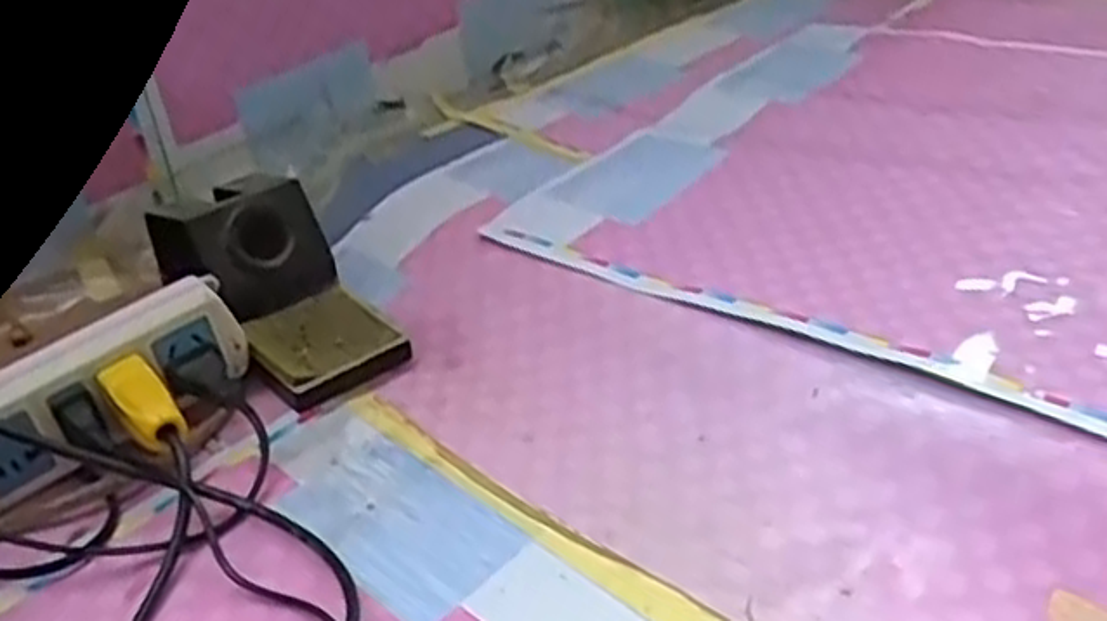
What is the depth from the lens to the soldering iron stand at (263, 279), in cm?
58.6
